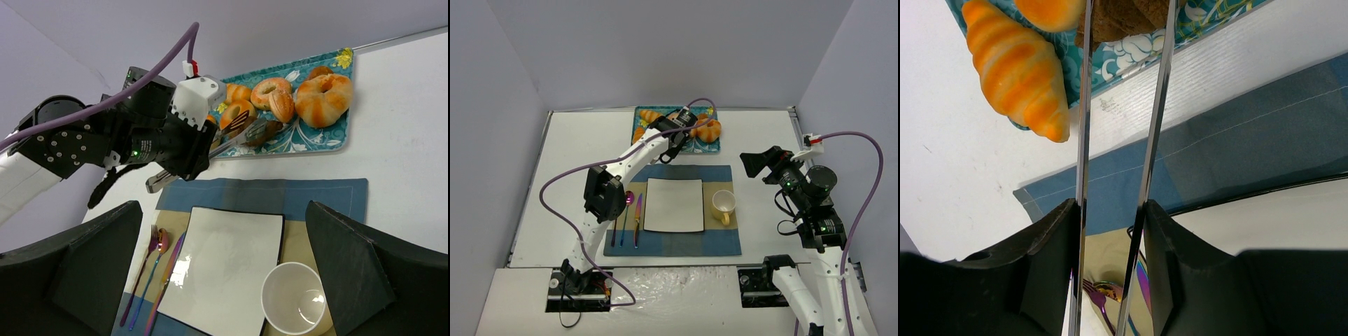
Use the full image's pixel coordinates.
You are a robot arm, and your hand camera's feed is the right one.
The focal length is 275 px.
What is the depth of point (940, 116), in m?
0.355
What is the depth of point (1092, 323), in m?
0.380
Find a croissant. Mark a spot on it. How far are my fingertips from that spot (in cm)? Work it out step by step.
Where the fingertips would meet: pixel (1110, 203), depth ≈ 14.9 cm
Croissant: pixel (1020, 70), depth ≈ 22.1 cm
Ahead = object depth - fingertip depth = 22.1 - 14.9 = 7.2 cm
Right of the fingertips ≈ -7.7 cm
Down from the fingertips ≈ -10.0 cm
Straight-line distance = √(ahead² + right² + down²) = √(7.2² + (-7.7)² + (-10.0)²) = 14.5 cm
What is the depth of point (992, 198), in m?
0.370
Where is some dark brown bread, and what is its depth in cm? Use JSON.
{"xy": [1118, 17], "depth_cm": 18.7}
